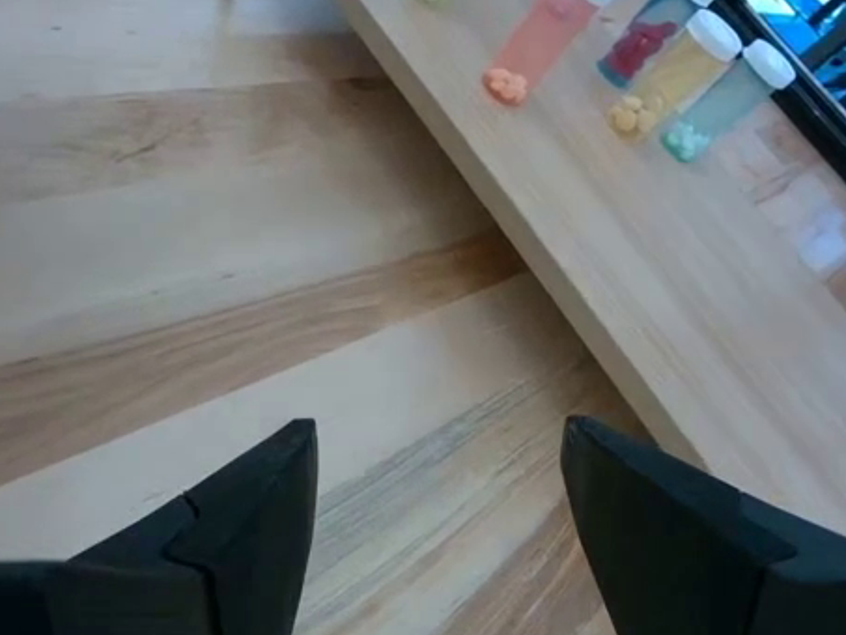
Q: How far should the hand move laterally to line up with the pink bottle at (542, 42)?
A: 0.057 meters right.
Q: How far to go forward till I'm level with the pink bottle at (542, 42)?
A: 0.192 meters.
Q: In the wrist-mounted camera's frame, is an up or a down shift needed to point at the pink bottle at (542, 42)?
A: Up.
